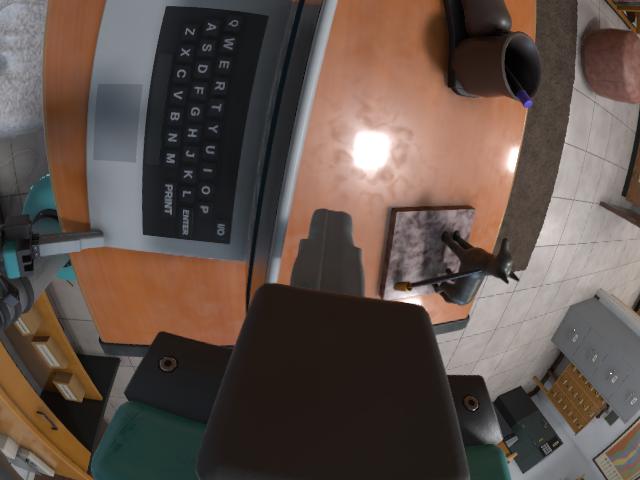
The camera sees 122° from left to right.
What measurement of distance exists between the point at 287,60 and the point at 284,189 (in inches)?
5.33

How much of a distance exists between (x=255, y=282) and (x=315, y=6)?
0.182m

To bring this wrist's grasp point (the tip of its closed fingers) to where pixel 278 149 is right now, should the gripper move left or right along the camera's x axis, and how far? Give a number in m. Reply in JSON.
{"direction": "left", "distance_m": 0.030}

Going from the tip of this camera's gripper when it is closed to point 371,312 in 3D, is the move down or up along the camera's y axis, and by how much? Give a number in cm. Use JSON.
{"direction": "down", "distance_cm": 2.1}

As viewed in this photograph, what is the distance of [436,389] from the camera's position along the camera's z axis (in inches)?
1.37

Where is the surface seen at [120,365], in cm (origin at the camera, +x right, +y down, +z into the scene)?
(-119.1, 74.9, 140.2)

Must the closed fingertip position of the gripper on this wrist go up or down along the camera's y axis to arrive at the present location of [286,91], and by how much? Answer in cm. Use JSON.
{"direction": "up", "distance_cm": 8.4}

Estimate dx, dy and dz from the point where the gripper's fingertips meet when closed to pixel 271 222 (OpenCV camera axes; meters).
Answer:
(-0.032, 0.000, -0.014)

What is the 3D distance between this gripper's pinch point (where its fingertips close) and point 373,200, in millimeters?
279

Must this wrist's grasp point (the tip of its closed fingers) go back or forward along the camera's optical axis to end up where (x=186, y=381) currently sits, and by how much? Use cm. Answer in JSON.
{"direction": "back", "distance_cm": 11.7}

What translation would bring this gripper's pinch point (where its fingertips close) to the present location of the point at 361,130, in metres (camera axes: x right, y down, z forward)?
(0.049, -0.138, 0.213)

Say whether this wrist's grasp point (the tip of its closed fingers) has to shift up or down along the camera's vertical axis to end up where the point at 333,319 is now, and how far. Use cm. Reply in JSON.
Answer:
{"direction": "down", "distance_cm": 2.1}

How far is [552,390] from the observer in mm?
2465

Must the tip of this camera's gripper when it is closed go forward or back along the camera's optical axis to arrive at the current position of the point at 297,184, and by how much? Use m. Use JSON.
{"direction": "forward", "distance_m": 0.230}

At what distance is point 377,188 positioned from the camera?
0.425m

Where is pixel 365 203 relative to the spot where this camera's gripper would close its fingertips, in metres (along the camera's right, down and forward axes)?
(0.060, -0.044, 0.264)

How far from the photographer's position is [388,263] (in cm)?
46.8

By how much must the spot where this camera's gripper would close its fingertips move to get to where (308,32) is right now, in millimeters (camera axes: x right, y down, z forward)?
(-12, -91, -47)

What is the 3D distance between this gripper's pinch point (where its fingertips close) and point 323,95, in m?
0.252

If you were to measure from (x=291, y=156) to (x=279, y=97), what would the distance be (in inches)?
4.59
